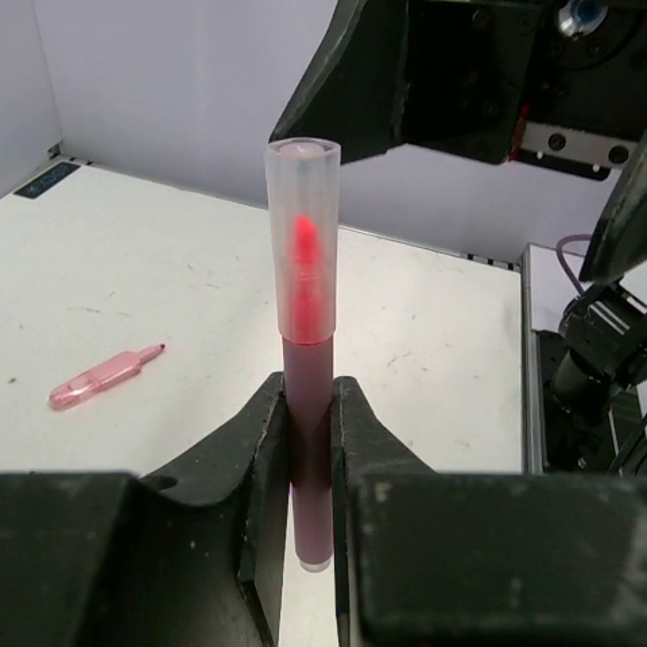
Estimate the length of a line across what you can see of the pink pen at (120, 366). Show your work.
Physical size ≈ 11.7 cm
Edge pixels: (50, 402), (165, 345)
Apparent size = √((165 − 50)² + (402 − 345)²) = 128 px
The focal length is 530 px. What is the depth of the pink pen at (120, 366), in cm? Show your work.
Depth = focal length × physical size ÷ apparent size = 530 × 11.7 ÷ 128 = 48.4 cm
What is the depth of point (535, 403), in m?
0.54
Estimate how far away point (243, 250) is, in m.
0.69
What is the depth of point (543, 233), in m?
0.75
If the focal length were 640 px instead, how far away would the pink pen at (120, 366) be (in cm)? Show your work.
Depth = focal length × physical size ÷ apparent size = 640 × 11.7 ÷ 128 = 58.5 cm
